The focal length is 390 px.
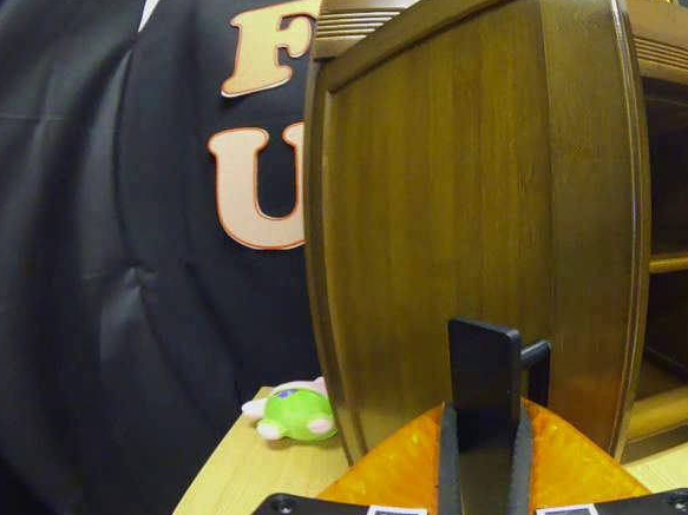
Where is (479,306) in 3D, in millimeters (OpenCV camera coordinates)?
(65, 28, 174)

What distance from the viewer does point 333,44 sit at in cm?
30.6

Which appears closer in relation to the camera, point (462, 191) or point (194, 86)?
point (462, 191)

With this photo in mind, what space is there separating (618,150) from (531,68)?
6.4 cm

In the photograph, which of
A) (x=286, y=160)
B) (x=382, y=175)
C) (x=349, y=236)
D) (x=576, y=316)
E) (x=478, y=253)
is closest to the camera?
(x=576, y=316)

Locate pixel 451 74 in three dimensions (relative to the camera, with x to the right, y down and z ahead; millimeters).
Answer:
(52, -114, 179)

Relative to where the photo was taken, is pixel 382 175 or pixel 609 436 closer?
pixel 609 436

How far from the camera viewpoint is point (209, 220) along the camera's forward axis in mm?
923

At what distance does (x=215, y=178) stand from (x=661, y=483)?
3.640 feet

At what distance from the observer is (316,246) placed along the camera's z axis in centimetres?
35.2

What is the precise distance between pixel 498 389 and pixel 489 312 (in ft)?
0.217

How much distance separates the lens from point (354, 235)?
299 millimetres

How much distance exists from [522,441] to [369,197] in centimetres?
21.4

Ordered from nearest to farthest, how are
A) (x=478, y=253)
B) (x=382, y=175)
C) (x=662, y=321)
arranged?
(x=478, y=253), (x=382, y=175), (x=662, y=321)

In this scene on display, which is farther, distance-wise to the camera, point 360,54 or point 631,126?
point 360,54

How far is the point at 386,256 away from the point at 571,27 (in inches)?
7.63

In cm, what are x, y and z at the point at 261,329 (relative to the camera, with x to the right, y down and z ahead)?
(-22.6, 21.0, 96.8)

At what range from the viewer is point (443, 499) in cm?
7.3

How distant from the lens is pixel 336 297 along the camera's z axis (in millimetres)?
349

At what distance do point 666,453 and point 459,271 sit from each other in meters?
0.550

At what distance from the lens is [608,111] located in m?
0.097

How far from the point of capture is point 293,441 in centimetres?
63.3

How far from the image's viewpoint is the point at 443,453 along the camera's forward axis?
0.318 ft
